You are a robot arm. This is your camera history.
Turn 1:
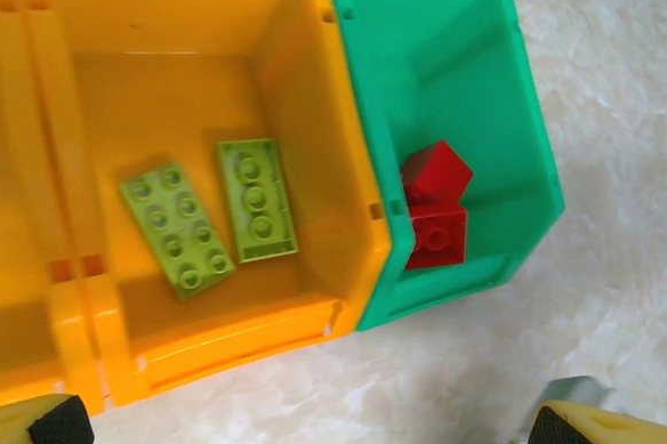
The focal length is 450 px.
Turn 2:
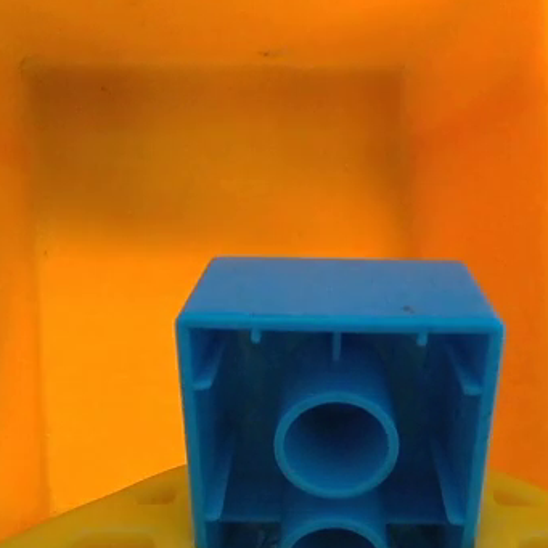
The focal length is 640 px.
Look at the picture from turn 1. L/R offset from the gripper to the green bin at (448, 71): right: 9.1 cm
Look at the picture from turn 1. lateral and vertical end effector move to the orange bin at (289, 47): left: 0.9 cm, up: 6.8 cm
